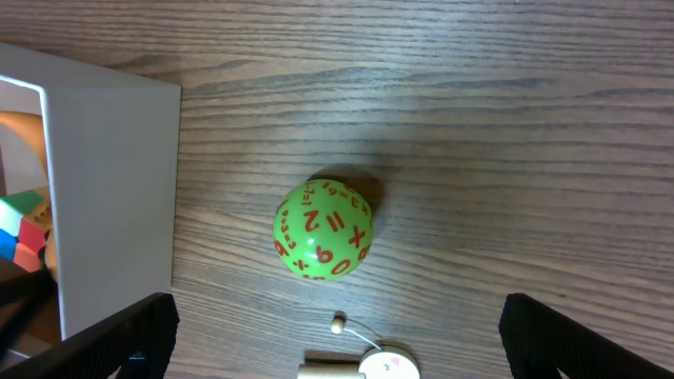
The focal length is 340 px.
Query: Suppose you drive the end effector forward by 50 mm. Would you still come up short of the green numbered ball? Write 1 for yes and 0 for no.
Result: 1
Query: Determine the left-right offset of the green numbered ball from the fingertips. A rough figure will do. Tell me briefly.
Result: Just about 6 mm to the left.
